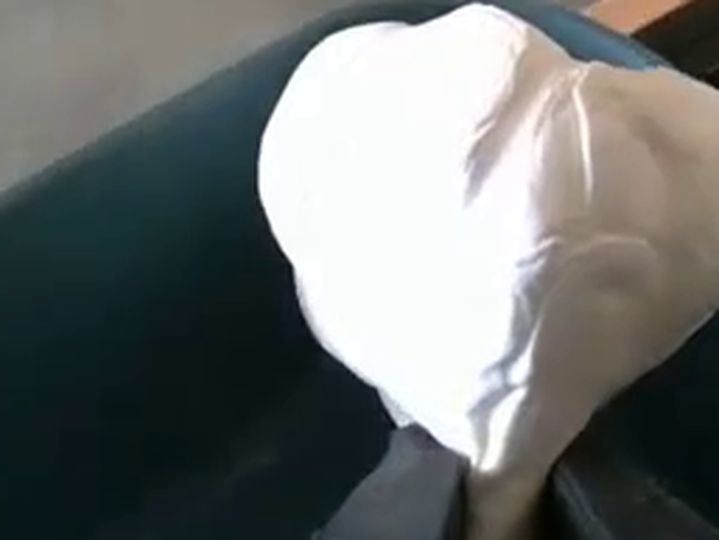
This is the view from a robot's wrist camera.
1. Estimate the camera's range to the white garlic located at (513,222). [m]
It's 0.090 m away.
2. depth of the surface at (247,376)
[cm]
About 16.7 cm.
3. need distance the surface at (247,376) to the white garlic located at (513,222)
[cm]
Approximately 8.8 cm.
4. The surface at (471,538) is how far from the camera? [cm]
It's 9.0 cm away.
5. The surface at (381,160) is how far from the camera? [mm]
Close to 101 mm.
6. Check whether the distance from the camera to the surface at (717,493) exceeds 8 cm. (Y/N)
Y
